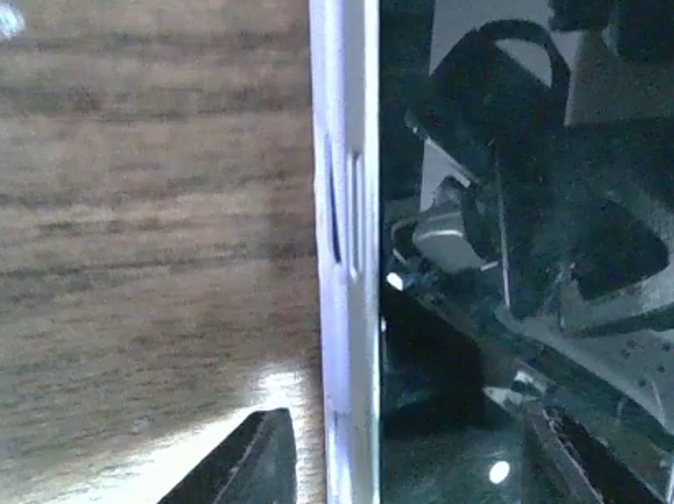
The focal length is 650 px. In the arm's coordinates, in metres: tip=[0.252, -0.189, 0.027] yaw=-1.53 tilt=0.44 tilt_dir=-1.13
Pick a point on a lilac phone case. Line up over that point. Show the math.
Lilac phone case: pixel (341, 59)
Spot straight below the gripper: (393, 425)
Error right in the image ~ -0.004 m
Error up in the image ~ 0.055 m
Image right, in the arm's axes = (cos(yaw), sin(yaw)) = (cos(-1.53), sin(-1.53)) = (0.041, -0.999)
Image up, in the arm's axes = (-sin(yaw), cos(yaw)) = (0.999, 0.041)
Move = error right * image right + error up * image up = -0.004 * (0.041, -0.999) + 0.055 * (0.999, 0.041) = (0.055, 0.006) m
New position = tip + move = (0.252, -0.189) + (0.055, 0.006) = (0.307, -0.183) m
Distance to move = sqrt(0.055**2 + 0.006**2) = 0.055 m
Lined up already (within 0.02 m)? 0.055 >= 0.02, so no
